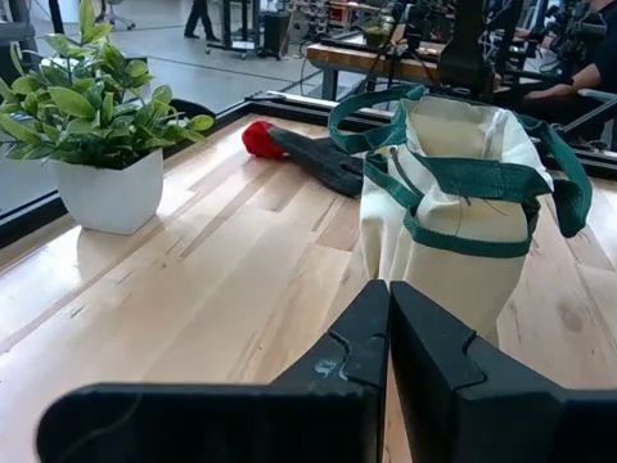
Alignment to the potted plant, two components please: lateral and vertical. Left by 19.8 cm and up by 2.5 cm.
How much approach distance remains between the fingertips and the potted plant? About 21.0 cm.
